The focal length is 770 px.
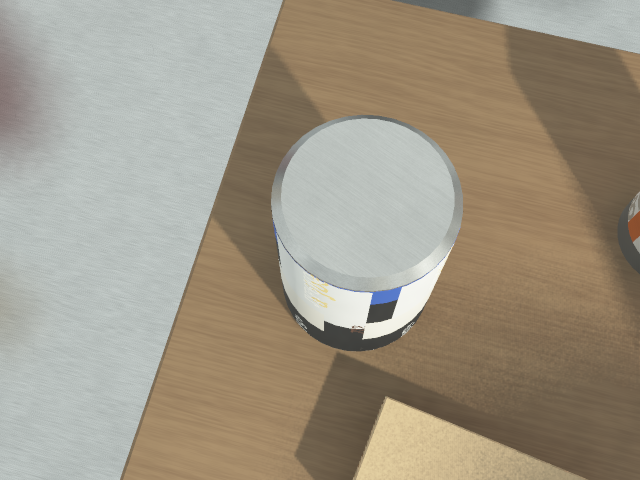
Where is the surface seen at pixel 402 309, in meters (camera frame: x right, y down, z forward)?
(0.034, 0.029, 0.322)

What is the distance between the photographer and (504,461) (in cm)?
33.3

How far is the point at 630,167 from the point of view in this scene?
42.0cm

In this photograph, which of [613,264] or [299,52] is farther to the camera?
[299,52]

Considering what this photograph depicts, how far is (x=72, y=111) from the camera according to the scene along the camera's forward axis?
4.601 feet

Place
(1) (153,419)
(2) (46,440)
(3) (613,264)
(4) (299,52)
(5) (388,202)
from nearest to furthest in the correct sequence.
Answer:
1. (5) (388,202)
2. (1) (153,419)
3. (3) (613,264)
4. (4) (299,52)
5. (2) (46,440)

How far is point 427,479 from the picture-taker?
331 millimetres

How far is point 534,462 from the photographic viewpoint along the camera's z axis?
13.11 inches

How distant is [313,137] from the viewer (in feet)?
0.99

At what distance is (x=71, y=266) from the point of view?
4.258 feet

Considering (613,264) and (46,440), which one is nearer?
(613,264)

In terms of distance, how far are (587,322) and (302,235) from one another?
0.18 metres

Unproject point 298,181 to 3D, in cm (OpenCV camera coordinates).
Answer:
(-0.8, -2.2, 29.6)

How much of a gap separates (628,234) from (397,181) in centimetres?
16.0

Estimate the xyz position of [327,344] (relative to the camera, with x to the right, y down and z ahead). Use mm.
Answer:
(4, 51, 378)

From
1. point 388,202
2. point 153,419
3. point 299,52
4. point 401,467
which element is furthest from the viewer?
point 299,52

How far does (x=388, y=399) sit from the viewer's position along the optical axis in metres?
0.34

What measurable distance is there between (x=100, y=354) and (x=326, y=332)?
968 millimetres

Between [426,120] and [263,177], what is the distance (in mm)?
96

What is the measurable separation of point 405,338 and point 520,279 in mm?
68

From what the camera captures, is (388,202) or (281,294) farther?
(281,294)

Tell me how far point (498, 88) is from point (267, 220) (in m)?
0.15

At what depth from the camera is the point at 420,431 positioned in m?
0.34
